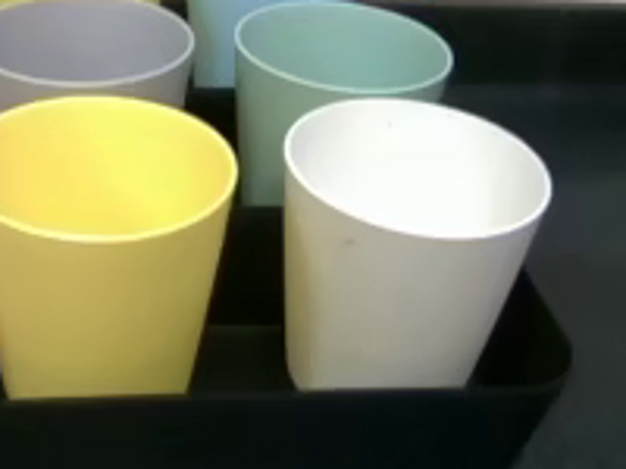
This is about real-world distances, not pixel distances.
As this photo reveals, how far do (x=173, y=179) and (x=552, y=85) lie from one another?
318 millimetres

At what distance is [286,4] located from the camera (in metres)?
0.410

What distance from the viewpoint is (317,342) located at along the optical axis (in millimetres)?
311

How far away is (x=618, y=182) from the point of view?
0.503 meters

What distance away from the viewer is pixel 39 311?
0.891 feet

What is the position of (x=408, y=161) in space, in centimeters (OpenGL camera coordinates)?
(3.0, 2.4, -33.5)

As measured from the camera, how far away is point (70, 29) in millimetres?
387

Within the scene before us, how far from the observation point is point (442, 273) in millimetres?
282

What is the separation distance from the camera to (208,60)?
449 mm

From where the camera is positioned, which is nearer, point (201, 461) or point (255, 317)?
point (201, 461)

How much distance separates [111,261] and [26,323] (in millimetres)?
37

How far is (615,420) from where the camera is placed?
35.4 centimetres

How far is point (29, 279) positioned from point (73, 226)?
0.065 meters

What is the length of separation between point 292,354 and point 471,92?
276mm

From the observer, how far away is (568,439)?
345 millimetres

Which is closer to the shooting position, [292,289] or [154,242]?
[154,242]

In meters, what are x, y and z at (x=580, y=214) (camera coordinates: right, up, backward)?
(0.119, 0.009, -0.470)

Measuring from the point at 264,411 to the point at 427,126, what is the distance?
0.354ft

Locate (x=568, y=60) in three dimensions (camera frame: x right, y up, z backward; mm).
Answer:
(138, 95, -570)

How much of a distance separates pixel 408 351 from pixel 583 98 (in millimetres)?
337
